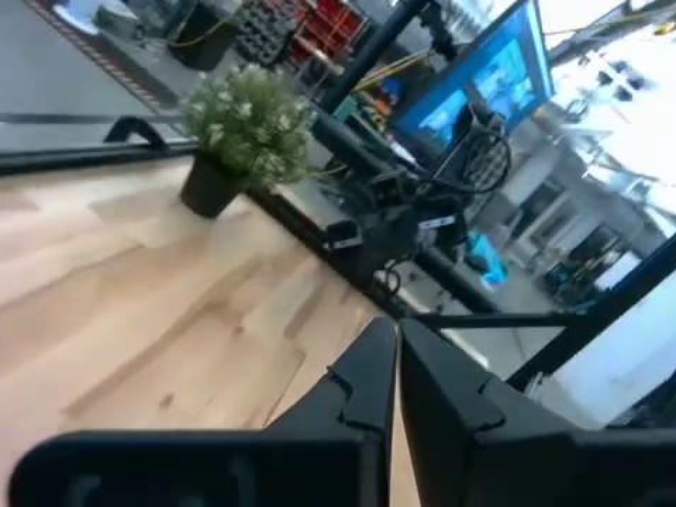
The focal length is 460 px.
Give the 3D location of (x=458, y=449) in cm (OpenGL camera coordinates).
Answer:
(1.7, -2.7, -6.2)

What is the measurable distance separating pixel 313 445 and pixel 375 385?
3.7 cm

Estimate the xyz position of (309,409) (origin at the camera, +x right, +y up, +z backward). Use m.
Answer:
(-0.004, -0.022, -0.063)

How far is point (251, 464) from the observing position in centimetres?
3.5

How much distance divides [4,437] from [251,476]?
31.0 centimetres

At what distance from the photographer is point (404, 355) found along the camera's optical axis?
0.292 feet

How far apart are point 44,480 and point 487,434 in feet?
0.15

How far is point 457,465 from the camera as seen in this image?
0.207 feet

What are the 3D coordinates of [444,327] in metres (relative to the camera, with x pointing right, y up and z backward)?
(0.196, -0.136, -0.831)

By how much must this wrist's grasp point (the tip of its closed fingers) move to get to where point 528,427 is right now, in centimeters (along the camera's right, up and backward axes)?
(1.0, -0.2, 5.2)

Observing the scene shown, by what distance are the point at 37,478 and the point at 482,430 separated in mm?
47

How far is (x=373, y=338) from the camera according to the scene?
0.296 feet

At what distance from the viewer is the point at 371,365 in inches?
3.09

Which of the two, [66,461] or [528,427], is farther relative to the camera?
[528,427]

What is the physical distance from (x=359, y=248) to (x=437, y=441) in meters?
0.73

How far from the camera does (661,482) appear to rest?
34 millimetres

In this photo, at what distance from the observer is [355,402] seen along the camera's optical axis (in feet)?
0.21

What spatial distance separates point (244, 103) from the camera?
2.124ft

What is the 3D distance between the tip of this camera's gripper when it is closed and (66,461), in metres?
0.08

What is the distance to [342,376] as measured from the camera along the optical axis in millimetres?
73
